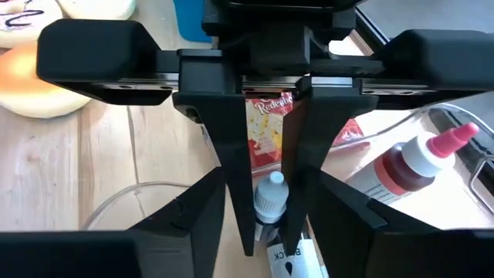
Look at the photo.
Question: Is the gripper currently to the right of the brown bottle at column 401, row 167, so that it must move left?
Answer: No.

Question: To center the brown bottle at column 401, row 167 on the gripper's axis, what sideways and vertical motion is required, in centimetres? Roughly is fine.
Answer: right 9, down 2

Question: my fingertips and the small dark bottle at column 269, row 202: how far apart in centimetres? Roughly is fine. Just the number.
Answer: 1

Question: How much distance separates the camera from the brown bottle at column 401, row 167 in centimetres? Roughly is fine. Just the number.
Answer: 17

